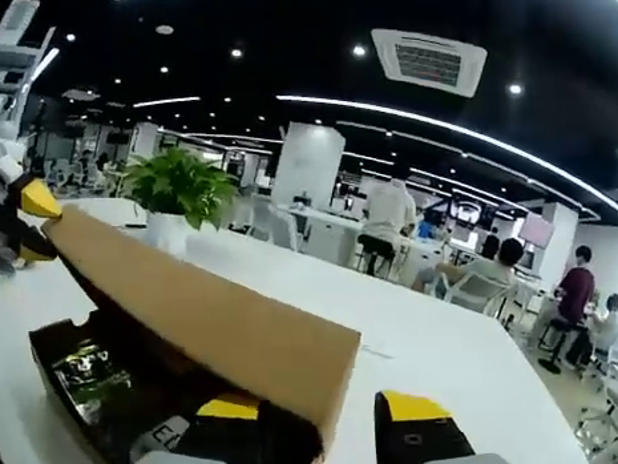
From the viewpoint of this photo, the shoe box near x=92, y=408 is 0.15 meters away.
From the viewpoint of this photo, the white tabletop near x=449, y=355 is 0.55 meters away.
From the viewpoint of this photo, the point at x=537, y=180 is 4.23 meters away.
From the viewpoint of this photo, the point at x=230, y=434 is 0.07 meters away.
